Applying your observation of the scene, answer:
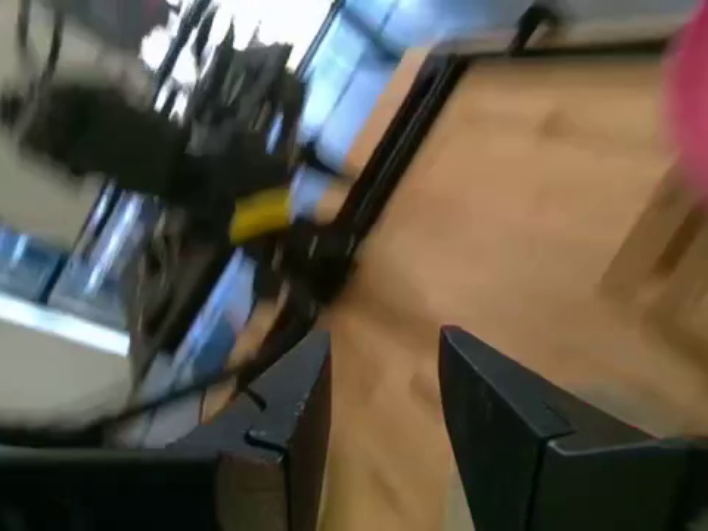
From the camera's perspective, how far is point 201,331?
1.00 m

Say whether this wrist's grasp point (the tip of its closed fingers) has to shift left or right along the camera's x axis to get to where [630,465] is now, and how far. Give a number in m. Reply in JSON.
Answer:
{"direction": "right", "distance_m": 0.020}

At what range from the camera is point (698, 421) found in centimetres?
33.1

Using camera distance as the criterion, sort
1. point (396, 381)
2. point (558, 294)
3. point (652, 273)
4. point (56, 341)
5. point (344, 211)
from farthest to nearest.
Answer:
point (56, 341) > point (344, 211) > point (396, 381) > point (558, 294) > point (652, 273)

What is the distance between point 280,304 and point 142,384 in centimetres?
43.1

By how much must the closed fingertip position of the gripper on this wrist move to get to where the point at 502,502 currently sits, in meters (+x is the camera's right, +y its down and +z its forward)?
(0.016, 0.017, -0.036)

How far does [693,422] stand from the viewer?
33.3 cm

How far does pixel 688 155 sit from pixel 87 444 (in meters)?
0.69

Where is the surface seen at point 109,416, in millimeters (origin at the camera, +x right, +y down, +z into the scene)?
(-328, 203, 627)

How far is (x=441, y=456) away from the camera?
464mm

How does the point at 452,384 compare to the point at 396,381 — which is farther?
the point at 396,381

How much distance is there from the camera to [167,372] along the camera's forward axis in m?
1.02

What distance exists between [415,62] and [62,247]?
2.97 metres

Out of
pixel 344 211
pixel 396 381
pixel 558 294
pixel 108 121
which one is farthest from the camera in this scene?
pixel 344 211

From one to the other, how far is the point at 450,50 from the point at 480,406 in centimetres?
73.0

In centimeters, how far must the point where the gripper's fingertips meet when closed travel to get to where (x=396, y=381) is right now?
45.5

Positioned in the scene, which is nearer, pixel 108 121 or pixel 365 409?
pixel 108 121

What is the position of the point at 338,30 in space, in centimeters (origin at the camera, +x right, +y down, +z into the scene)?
(-9.4, -138.8, 280.9)

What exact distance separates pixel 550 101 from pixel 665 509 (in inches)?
22.81

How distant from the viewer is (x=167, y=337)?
99.1 cm

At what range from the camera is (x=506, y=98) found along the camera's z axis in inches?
23.84

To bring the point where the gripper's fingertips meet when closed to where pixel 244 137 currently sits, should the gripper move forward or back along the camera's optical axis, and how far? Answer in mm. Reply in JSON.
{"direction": "forward", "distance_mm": 239}

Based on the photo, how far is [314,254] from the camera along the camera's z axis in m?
0.69

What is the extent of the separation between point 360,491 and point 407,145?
46.8 centimetres

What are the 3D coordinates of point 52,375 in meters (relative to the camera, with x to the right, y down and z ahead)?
(-2.016, 0.734, 3.102)

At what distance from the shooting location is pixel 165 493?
34 millimetres

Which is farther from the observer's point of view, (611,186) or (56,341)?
(56,341)
